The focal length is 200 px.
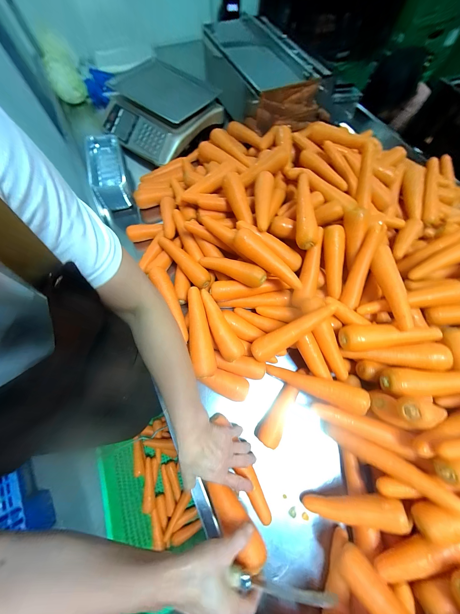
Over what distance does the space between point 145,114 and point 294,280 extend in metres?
0.725

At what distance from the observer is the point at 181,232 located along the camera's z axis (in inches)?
21.24

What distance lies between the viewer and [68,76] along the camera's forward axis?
29.30 inches

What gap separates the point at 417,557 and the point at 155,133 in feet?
3.715

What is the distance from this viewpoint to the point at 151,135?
0.675 metres

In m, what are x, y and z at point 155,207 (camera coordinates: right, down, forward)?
(-0.231, -0.309, 0.629)

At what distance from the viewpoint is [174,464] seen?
1.015 metres

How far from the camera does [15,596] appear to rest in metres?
0.201

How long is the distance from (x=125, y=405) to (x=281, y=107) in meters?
1.182

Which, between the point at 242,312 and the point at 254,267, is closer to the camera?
the point at 254,267

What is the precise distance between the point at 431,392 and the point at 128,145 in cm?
105.6

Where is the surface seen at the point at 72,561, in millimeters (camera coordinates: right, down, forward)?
(-181, 293, 233)

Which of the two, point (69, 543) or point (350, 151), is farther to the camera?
point (350, 151)

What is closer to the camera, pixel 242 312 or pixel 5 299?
pixel 5 299

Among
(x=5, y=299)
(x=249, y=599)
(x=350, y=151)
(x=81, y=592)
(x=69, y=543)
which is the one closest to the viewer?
(x=5, y=299)

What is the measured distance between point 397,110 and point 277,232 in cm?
107.0

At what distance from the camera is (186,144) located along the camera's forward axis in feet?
2.161

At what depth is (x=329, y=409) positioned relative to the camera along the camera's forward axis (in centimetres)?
37.0

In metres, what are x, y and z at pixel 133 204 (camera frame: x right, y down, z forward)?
(-0.296, -0.316, 0.623)

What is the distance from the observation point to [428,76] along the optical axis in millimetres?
1323

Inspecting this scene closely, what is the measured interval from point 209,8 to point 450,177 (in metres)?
1.016

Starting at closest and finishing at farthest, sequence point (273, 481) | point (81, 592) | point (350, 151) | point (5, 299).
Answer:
point (5, 299) < point (81, 592) < point (273, 481) < point (350, 151)

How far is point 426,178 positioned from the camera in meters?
0.560
